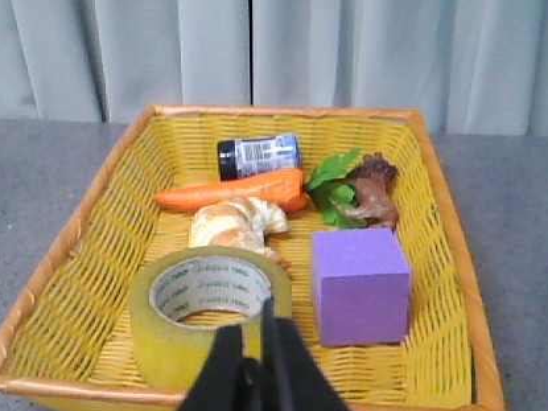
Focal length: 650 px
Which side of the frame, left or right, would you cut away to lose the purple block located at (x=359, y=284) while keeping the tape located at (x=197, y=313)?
Right.

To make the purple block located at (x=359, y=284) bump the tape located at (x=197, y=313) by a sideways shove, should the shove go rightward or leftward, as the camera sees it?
Leftward.

